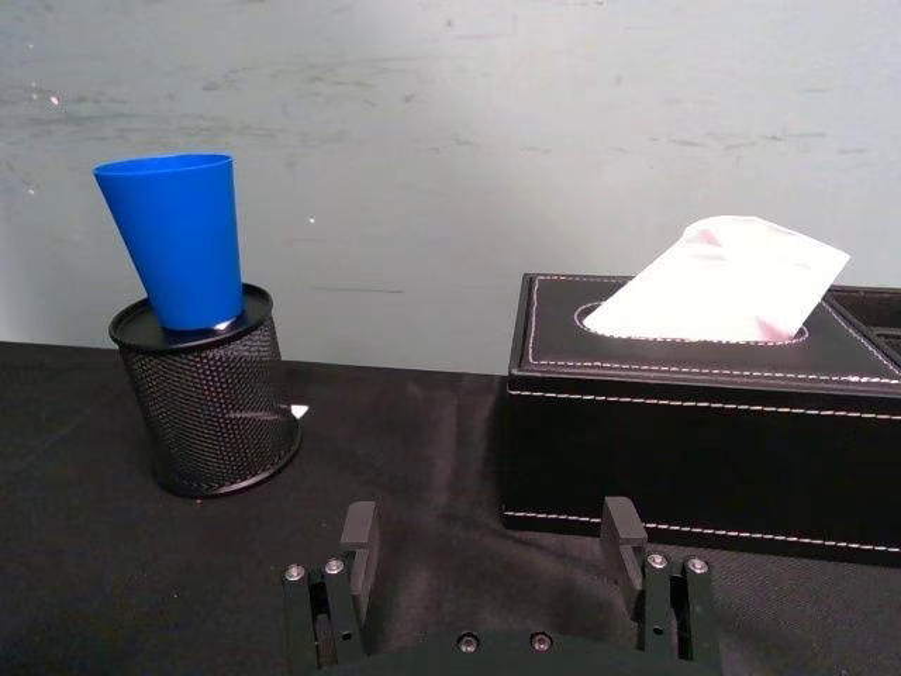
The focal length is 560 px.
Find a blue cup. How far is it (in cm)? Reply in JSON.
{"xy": [171, 203], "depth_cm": 25.3}
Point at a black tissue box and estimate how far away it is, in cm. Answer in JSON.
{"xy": [762, 447], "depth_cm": 24.1}
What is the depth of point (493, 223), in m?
0.64
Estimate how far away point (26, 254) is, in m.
0.80
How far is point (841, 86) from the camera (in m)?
0.52
